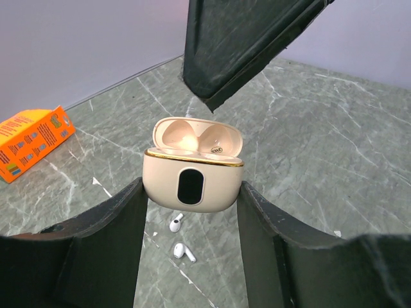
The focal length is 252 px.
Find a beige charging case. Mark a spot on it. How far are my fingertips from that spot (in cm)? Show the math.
Where the fingertips would meet: at (194, 185), depth ≈ 14.9 cm
Beige charging case: at (193, 179), depth ≈ 12.6 cm
Forward = object depth - fingertip depth = 12.6 - 14.9 = -2.3 cm
Right of the fingertips ≈ 0.0 cm
Down from the fingertips ≈ -0.6 cm
Distance = √(forward² + right² + down²) = √((-2.3)² + 0.0² + (-0.6)²) = 2.4 cm
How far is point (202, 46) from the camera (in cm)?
9.0
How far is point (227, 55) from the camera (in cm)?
8.9
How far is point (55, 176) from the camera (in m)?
0.46
